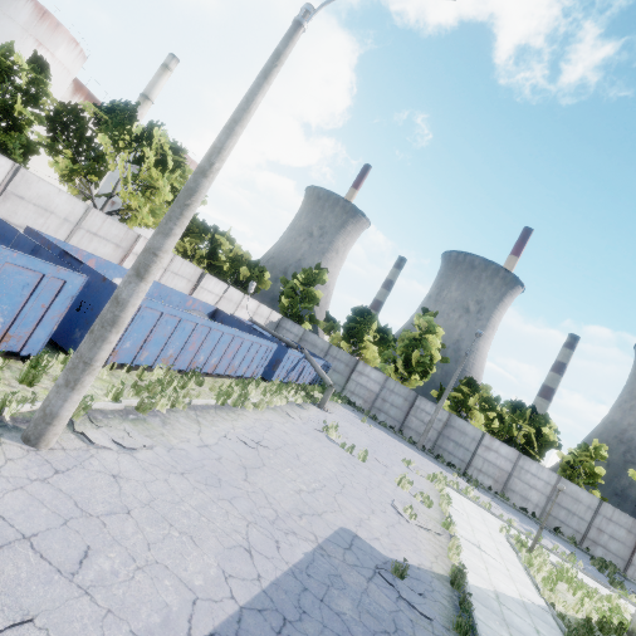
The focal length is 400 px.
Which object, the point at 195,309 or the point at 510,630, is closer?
the point at 510,630

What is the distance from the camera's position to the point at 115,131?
19107 millimetres

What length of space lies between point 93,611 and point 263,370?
668 inches

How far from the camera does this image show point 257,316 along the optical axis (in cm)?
3415

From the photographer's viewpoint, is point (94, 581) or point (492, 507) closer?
point (94, 581)

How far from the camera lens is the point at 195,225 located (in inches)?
1068

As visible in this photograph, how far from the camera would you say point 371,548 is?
33.3 ft

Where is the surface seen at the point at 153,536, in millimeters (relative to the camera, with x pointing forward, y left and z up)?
(6266, 2445, -3222)

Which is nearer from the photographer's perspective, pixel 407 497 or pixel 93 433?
pixel 93 433

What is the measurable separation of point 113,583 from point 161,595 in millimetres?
619

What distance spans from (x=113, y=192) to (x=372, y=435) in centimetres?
2133

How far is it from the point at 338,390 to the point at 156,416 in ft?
88.6

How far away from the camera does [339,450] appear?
17757 mm

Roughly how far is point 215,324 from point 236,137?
30.2 ft

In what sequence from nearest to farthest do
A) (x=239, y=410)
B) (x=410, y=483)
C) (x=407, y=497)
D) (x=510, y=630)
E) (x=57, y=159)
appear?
1. (x=510, y=630)
2. (x=239, y=410)
3. (x=407, y=497)
4. (x=410, y=483)
5. (x=57, y=159)

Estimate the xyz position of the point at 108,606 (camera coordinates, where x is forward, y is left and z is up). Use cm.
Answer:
(478, 235, -322)

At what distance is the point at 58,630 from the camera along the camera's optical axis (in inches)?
167

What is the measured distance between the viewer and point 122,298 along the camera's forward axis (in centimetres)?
669

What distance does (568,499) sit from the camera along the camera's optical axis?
3080cm

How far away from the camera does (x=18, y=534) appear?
16.3 feet

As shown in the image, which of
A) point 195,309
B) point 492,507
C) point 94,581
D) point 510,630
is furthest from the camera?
point 492,507

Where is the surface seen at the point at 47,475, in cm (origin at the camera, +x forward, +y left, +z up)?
(617, 402, -232)

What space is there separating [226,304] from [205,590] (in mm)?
24235
